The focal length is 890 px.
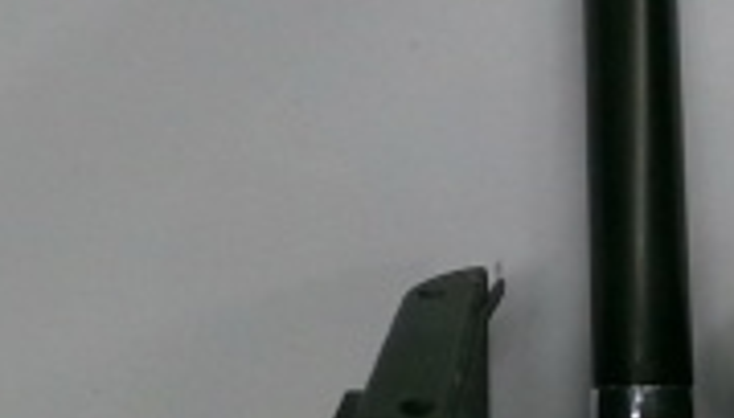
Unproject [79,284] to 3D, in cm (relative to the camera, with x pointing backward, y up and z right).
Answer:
(-12.3, -1.0, -3.6)

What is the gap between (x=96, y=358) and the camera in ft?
0.395

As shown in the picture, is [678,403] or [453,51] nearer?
[678,403]

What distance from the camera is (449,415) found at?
0.222ft

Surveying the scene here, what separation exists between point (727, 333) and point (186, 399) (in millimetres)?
69

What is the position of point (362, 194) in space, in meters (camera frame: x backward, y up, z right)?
(-0.118, 0.002, 0.000)

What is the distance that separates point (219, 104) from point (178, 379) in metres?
0.036

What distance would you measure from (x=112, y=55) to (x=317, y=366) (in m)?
0.050

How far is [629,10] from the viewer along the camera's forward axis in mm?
94

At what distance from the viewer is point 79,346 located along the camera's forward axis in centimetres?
12.1

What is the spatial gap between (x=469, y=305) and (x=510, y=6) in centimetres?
5.1

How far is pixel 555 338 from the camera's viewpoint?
0.109 m

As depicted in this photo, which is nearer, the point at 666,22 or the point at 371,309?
the point at 666,22

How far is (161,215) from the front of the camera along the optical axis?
0.402 ft

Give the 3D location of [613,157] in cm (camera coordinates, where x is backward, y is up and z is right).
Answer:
(-9.1, 0.5, 2.6)

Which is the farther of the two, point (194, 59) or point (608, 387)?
point (194, 59)

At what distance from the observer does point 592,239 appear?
93 mm

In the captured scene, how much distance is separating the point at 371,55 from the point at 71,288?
0.049 meters

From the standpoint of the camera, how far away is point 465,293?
8.7 centimetres

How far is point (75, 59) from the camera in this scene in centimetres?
12.9

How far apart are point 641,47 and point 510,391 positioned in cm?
4.5
